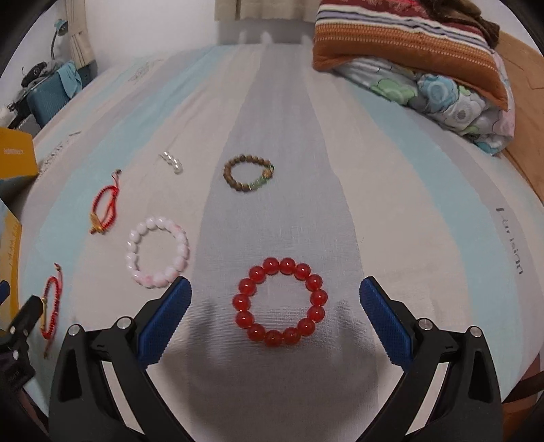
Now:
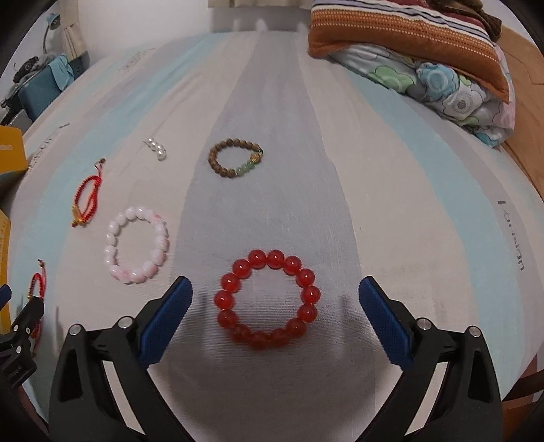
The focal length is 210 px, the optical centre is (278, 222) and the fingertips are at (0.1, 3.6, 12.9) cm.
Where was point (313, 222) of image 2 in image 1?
[320, 233]
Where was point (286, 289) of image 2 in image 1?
[297, 293]
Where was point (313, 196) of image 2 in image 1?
[320, 209]
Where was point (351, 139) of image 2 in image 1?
[354, 153]
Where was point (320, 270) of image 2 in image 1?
[327, 275]
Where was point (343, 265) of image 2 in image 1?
[348, 271]
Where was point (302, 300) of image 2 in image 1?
[311, 302]
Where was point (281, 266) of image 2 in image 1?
[292, 272]
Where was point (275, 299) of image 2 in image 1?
[287, 301]
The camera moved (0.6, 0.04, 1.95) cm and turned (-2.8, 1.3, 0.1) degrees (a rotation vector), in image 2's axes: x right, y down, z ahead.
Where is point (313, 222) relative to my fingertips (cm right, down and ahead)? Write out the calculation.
In image 1: (320, 233)
Lens distortion: small
With the camera's turn undone = (320, 233) rotated by (2.8, -1.3, -0.1) degrees = (315, 223)
Shift in x = 315 - 313 = 2 px, too small to triangulate
Depth ≈ 18.0 cm
Right of the camera = (x - centre x) · depth / focal length = (313 - 278) · 18.0 / 210 = 3.0 cm
Down from the camera = (y - centre y) · depth / focal length = (222 - 222) · 18.0 / 210 = 0.0 cm
From the fingertips = (right, down, depth) - fingertips = (3.0, 0.0, 18.0) - (0.1, 3.6, 12.9) = (2.9, -3.6, 5.1) cm
Between the fingers? no
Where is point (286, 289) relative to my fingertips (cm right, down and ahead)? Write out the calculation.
In image 1: (297, 293)
Lens distortion: small
With the camera's turn undone = (297, 293) rotated by (2.8, -1.3, -0.1) degrees = (292, 282)
Shift in y = 282 - 289 = -7 px, too small to triangulate
Depth ≈ 14.8 cm
Right of the camera ≈ 0.6 cm
Down from the camera ≈ 5.0 cm
From the fingertips = (right, down, depth) - fingertips = (0.6, 5.0, 14.8) - (0.1, 3.6, 12.9) = (0.5, 1.4, 1.9) cm
Between the fingers? maybe
